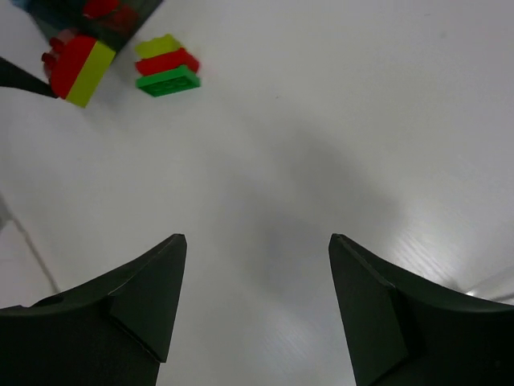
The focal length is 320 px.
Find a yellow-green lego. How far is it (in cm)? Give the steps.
Location: (165, 44)
Edges: (137, 53), (177, 40)
Size in the image = sqrt((177 - 137)**2 + (53 - 40)**2) = 42 px
Physical size ~ 4.7 cm
Depth = focal length * physical size / size in the image = 320 * 4.7 / 42 = 35.8 cm
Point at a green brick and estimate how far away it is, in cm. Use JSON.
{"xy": [179, 80], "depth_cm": 33.5}
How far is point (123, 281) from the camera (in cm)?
9.0
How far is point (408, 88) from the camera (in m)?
0.279
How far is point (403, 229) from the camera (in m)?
0.273
